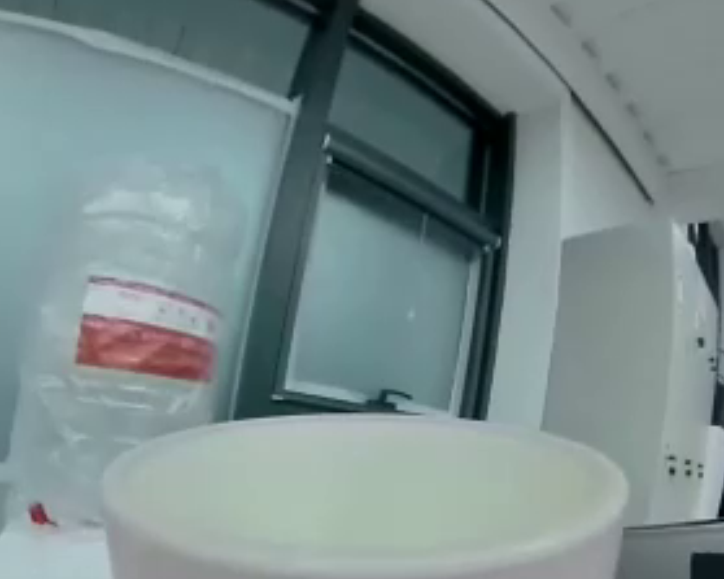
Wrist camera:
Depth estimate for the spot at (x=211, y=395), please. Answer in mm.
About 497mm
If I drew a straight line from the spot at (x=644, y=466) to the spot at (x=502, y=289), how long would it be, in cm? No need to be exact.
About 86cm
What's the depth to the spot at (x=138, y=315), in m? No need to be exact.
About 0.40m
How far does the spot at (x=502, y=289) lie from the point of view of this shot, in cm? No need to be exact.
About 159cm
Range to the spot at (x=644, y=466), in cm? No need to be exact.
About 94cm
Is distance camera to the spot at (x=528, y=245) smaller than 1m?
No
